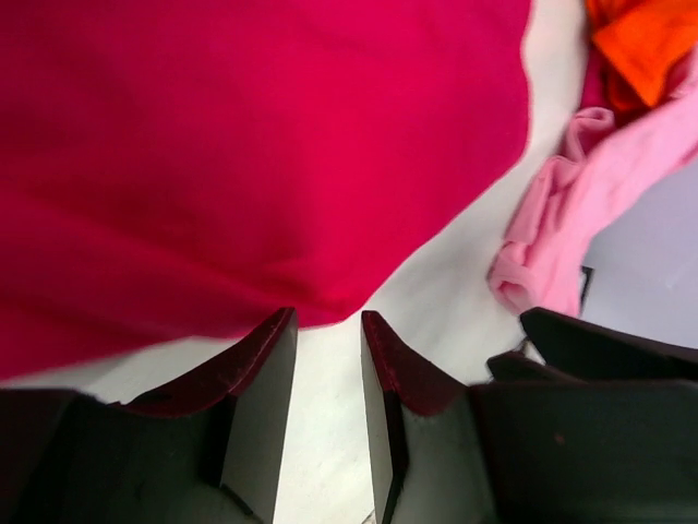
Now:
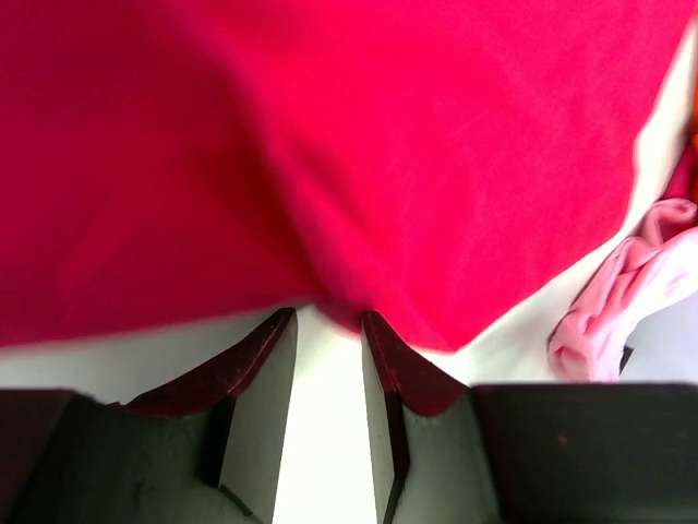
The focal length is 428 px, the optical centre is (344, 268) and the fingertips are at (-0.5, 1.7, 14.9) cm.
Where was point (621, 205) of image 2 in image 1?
[519, 127]
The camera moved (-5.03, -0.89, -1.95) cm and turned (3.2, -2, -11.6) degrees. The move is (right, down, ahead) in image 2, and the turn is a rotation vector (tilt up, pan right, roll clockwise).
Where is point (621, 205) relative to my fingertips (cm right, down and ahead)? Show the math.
In image 1: (519, 127)
Lens distortion: small
Without the rotation = (519, 127) rotated by (-3.2, 2, 11.6) degrees = (557, 190)
Shift in x = 557 − 621 = -64 px
Pixels from centre = 557 − 344 = 213 px
Depth = (focal length × move right − pixels from centre × move ahead) ÷ shift = (428 × (-5.03) − 213 × (-1.95)) ÷ (-64) = (-2152.84 − (-415.35)) ÷ (-64) = -1737.49 ÷ (-64) = 27.1 cm
Right of the camera ≈ 17.7 cm
Down from the camera ≈ -4.1 cm
From the fingertips = (right, down, depth) − fingertips = (17.7, -4.1, 27.1) − (-0.5, 1.7, 14.9) = (18.2, -5.8, 12.2) cm
Between the fingers? no
